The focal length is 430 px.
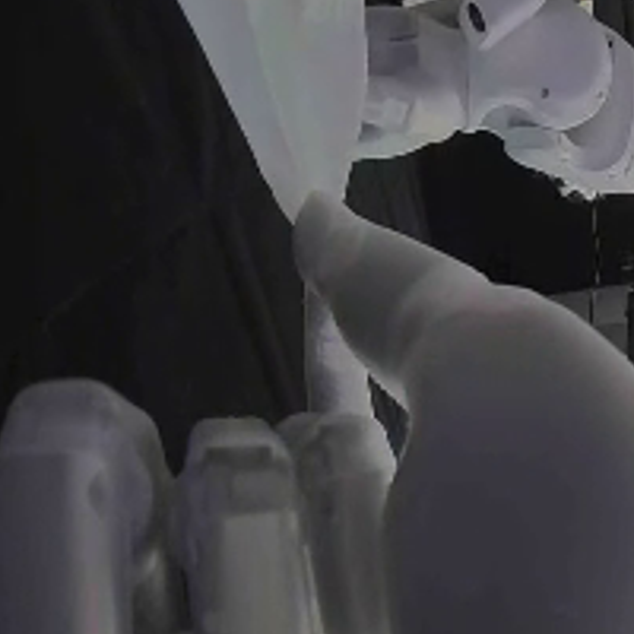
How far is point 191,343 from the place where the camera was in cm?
89.2

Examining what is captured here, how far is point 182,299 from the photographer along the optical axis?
87.9 cm

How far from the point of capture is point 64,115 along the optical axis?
645 millimetres

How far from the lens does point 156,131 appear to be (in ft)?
2.776

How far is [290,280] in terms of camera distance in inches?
49.71

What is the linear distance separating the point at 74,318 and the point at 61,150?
218 millimetres

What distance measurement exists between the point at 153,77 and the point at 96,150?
210 mm

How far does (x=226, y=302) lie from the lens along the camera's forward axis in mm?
1007

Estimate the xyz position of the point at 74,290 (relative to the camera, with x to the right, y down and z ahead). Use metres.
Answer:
(-0.395, -0.042, 0.653)

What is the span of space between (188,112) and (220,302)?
35.3 centimetres

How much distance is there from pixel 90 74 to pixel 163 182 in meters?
0.228

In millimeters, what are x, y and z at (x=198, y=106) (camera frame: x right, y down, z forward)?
(-287, -392, 964)

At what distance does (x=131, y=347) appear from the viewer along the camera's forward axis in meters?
0.750

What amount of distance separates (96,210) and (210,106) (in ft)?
1.344

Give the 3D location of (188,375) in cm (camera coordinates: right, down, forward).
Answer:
(-26.6, 9.2, 87.2)

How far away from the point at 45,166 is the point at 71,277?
0.146 m

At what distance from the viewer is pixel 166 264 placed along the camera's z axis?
0.851 meters

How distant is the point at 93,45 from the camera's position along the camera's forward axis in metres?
0.695
